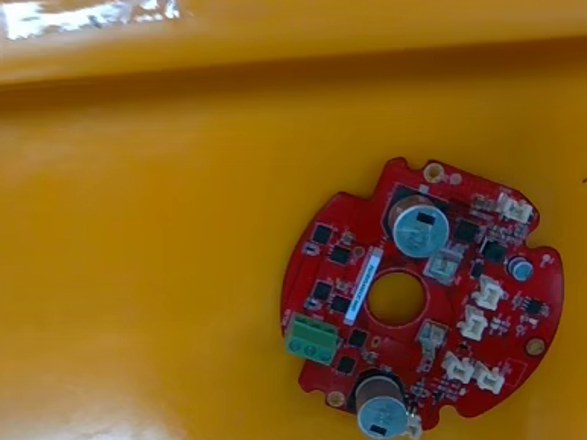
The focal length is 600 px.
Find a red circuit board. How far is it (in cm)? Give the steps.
Pixel: (336, 248)
Endpoints: (289, 264), (557, 323)
Span in pixels = sqrt((557 - 289)**2 + (323 - 264)**2) = 274 px
Real span ~ 9.2 cm
Depth = focal length * real span / span in pixels = 600 * 9.2 / 274 = 20.1 cm
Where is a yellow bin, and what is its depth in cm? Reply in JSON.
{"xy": [131, 72], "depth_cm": 11.3}
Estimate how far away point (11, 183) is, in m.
0.181
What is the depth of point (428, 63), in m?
0.179
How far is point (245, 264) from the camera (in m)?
0.196
